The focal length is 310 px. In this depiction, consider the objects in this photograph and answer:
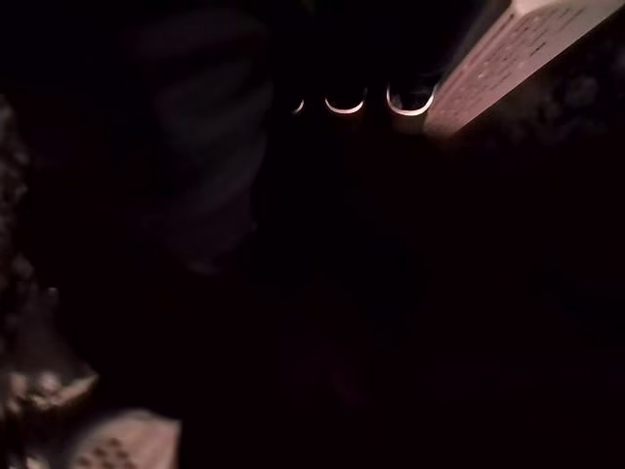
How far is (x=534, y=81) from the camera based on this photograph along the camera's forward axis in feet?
0.452

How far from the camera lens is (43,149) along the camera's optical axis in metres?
0.070

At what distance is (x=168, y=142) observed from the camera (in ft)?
0.209

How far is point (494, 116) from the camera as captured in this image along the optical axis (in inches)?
5.83

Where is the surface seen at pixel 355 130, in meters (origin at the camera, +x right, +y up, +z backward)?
(0.021, 0.042, -0.109)

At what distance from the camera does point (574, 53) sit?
0.426 feet

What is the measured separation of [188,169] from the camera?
0.071 metres

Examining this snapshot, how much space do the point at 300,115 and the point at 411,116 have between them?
0.035m

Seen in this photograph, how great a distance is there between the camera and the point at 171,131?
2.43 inches

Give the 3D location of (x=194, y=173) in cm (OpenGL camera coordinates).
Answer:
(-2.4, 1.8, -7.2)

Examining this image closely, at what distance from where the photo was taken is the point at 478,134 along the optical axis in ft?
0.495

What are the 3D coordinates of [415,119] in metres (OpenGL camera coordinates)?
(0.037, 0.041, -0.097)

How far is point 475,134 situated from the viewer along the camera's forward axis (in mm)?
151
